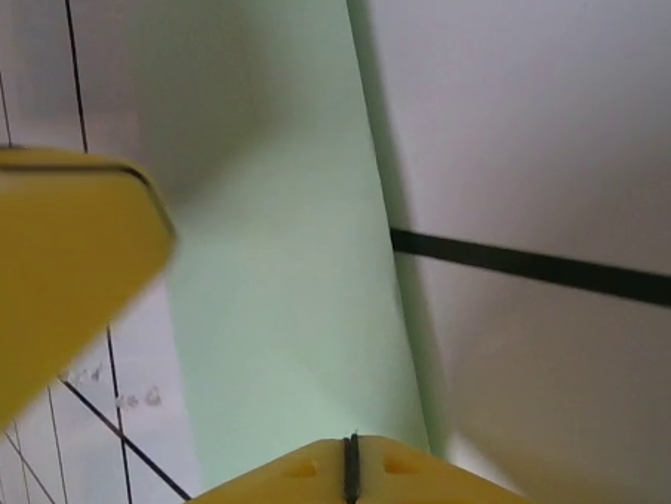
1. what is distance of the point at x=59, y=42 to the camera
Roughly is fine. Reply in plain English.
Estimated at 21 centimeters.
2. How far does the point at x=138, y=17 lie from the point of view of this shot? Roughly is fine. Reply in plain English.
That's 16 centimeters.
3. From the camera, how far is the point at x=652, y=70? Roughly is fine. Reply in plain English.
Somewhere near 7 centimeters.
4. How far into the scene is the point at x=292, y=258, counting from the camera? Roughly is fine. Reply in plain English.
Looks like 12 centimeters.
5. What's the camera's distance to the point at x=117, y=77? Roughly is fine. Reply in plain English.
Its depth is about 17 centimeters.
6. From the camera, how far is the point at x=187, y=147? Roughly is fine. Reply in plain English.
It's about 15 centimeters away.
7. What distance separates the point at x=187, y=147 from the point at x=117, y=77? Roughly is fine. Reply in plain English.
Estimated: 4 centimeters.
